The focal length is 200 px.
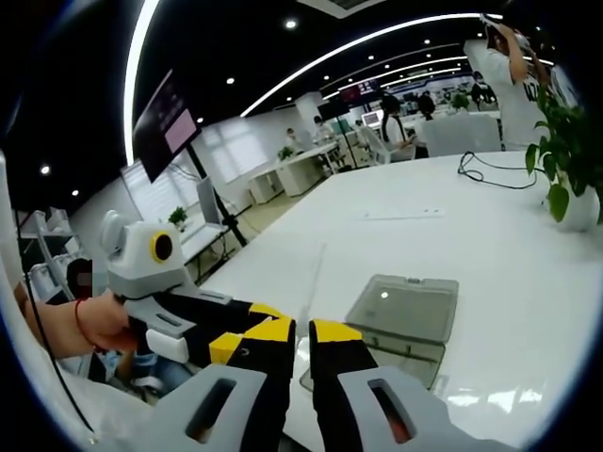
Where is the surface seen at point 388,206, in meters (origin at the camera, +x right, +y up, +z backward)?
(0.284, 0.080, -0.609)

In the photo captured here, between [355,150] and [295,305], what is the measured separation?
4.744 metres

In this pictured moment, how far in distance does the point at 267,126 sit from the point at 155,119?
18.721 feet

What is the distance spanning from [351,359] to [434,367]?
0.227 metres

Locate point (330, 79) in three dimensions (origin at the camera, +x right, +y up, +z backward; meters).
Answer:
(0.851, 4.588, -4.732)

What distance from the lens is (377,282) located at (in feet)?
1.099

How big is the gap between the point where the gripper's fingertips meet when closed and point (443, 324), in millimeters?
215

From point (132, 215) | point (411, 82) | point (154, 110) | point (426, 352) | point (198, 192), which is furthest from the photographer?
point (411, 82)

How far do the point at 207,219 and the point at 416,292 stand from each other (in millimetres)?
1009

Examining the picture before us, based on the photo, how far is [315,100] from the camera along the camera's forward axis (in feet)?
17.576

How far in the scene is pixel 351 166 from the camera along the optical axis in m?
4.028

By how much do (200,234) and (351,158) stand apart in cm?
367.2

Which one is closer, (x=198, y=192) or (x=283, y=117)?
(x=198, y=192)

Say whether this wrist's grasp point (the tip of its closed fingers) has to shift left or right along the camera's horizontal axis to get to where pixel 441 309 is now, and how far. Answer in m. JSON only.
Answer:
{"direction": "right", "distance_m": 0.201}

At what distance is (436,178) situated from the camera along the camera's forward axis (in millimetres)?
627

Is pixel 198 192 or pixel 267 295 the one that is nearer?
pixel 267 295

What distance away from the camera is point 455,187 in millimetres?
511

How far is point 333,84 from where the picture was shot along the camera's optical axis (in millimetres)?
4900

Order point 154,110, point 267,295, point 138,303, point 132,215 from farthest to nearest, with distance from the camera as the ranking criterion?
point 132,215
point 154,110
point 267,295
point 138,303

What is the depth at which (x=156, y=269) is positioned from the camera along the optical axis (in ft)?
0.442

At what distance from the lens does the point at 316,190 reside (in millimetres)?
1150

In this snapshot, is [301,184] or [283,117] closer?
[301,184]

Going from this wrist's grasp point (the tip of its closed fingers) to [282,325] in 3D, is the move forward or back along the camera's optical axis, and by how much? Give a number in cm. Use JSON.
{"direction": "back", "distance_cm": 3.3}

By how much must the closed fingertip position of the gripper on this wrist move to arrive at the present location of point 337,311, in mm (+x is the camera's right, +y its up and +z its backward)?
(63, -89, -225)

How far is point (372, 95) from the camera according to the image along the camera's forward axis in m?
2.051

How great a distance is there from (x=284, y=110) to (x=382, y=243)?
272.35 inches

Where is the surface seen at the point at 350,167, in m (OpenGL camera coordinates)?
(1.024, 1.340, -3.958)
